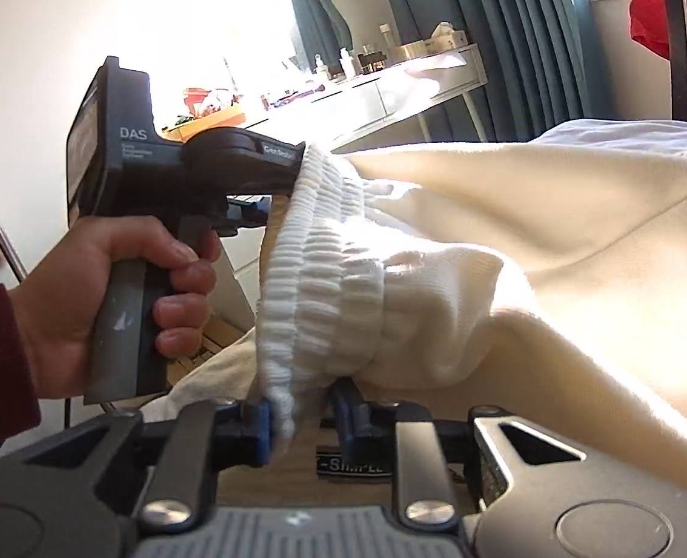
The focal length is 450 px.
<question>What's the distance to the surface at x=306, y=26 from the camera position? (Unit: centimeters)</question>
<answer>144.3 centimeters</answer>
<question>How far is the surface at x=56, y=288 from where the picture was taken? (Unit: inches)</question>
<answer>7.5 inches</answer>
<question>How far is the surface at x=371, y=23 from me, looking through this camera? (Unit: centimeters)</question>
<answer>161.4 centimeters</answer>
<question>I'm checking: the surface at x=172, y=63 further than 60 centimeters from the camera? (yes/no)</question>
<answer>yes</answer>
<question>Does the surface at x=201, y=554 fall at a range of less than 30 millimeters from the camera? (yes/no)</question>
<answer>no</answer>
